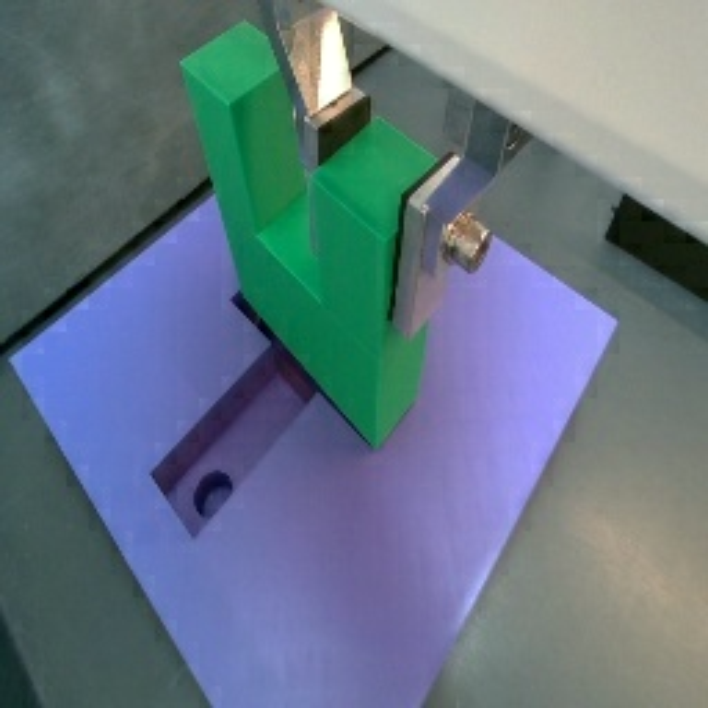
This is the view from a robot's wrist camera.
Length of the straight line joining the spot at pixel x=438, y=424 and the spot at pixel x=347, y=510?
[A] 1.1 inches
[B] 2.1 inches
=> [B]
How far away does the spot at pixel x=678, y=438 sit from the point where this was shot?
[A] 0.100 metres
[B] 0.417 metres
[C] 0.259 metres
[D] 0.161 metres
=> [C]
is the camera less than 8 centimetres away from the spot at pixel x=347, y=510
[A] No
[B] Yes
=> [A]
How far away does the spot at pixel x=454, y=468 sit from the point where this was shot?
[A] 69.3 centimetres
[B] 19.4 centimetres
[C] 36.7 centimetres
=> [B]
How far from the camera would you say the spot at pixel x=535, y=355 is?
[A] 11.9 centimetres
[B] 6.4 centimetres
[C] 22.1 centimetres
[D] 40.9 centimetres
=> [C]
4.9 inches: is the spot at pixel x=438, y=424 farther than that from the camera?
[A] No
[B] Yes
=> [B]
